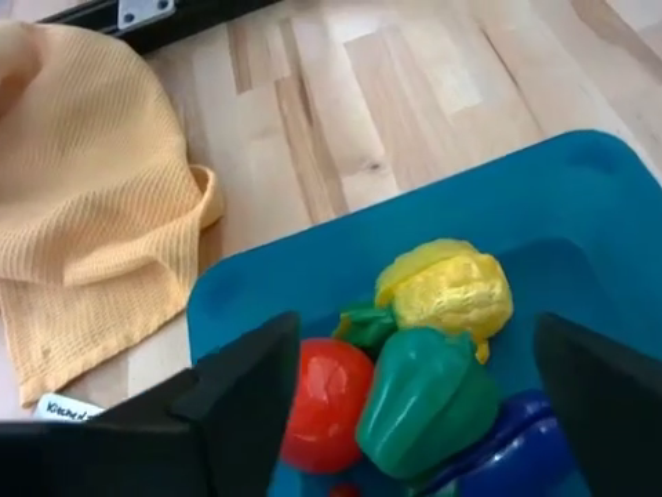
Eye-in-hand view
1. A sideways reach starts at the white tag @ (59, 407) and ends at the green toy pepper @ (433, 398). Which image direction is that, right or left?
right
2. If the image is turned a quarter turn counterclockwise, does the white tag @ (59, 407) end up lower or higher than the green toy pepper @ (433, 398)?
lower
